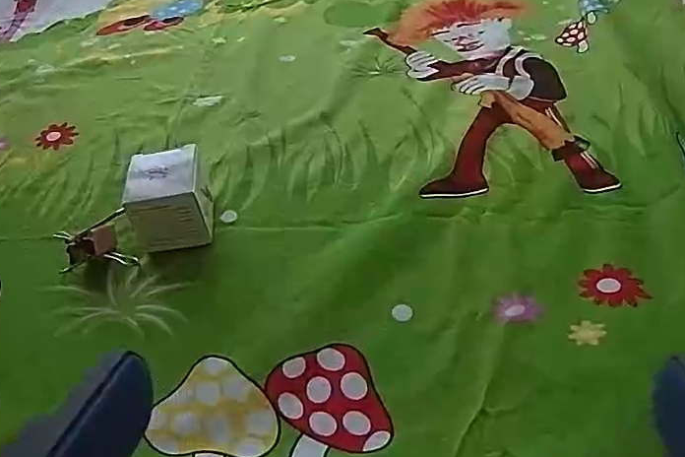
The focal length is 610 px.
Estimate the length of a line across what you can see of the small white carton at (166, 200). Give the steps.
True size ≈ 5.5 cm
Endpoints: (157, 152), (176, 249)
Size in the image = sqrt((176 - 157)^2 + (249 - 152)^2) = 99 px
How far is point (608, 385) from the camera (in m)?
0.255
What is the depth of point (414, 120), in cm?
40.4
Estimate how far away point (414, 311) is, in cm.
29.3
